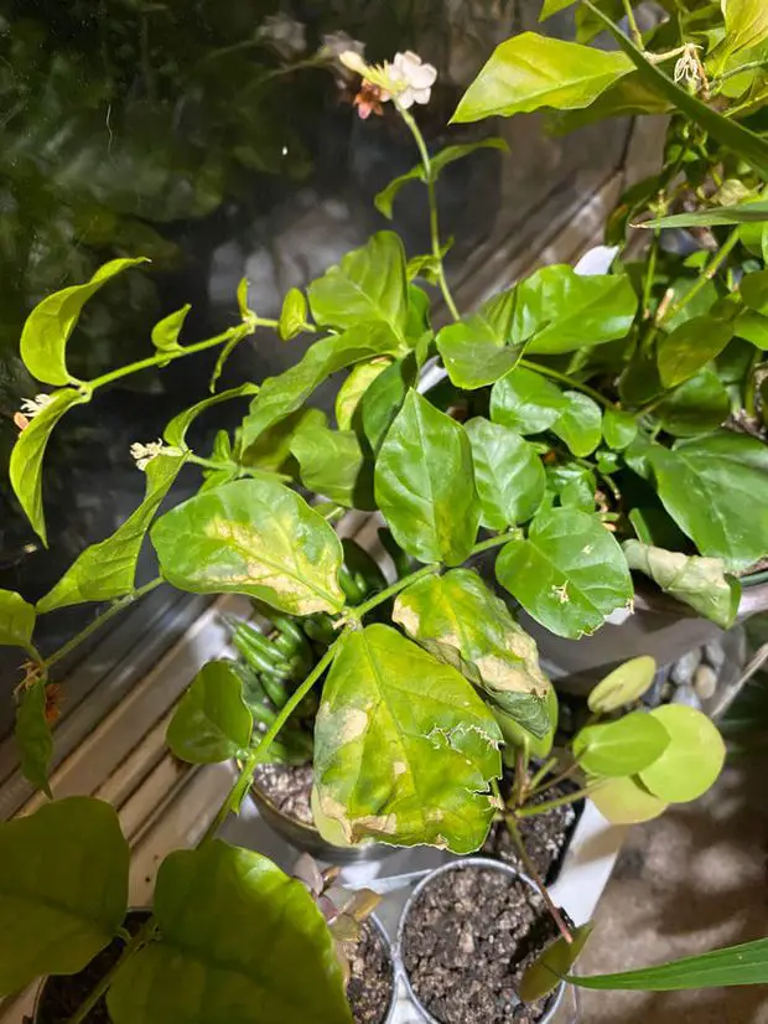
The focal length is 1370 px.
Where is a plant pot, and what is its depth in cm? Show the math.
Position in the image: (309, 831)
Edge pixels: (250, 791), (379, 859)
Size in pixels = √((379 - 250)² + (859 - 791)²) = 146 px
True size ≈ 7.7 cm
Distance from the camera = focal length · true size / size in pixels = 1370 · 7.7 / 146 = 72.3 cm
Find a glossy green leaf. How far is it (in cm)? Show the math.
Position in the image: (401, 746)
Edge pixels: (359, 630), (439, 846)
Size in pixels = √((439 - 359)² + (846 - 630)²) = 230 px
True size ≈ 8.7 cm
Distance from the camera = focal length · true size / size in pixels = 1370 · 8.7 / 230 = 51.8 cm
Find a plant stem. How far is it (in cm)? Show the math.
Position in the image: (432, 208)
Edge pixels: (395, 99), (455, 317)
Size in pixels = √((455 - 395)² + (317 - 99)²) = 226 px
True size ≈ 10.7 cm
Distance from the camera = focal length · true size / size in pixels = 1370 · 10.7 / 226 = 64.9 cm
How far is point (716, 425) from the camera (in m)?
0.66
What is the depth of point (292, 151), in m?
0.79
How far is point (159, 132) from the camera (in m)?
0.68
